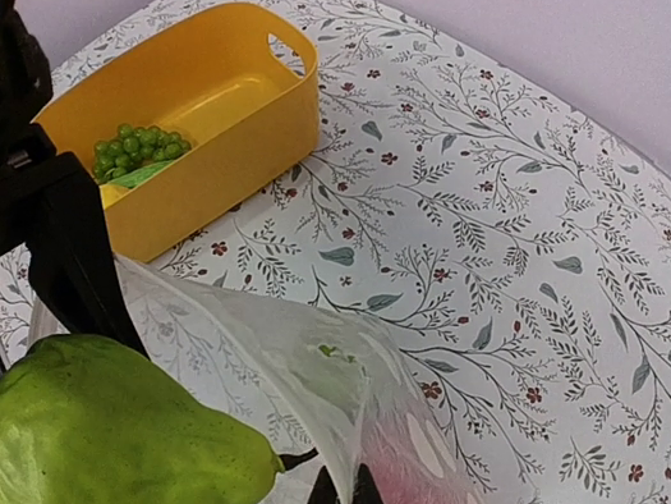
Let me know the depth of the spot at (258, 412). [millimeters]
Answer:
320 mm.
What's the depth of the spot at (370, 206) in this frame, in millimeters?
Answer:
Around 432 mm.
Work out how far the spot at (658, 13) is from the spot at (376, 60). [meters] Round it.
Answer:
Somewhere around 0.35 m.
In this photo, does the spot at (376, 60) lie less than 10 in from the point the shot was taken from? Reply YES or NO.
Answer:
NO
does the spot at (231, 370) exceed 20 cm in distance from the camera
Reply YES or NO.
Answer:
YES
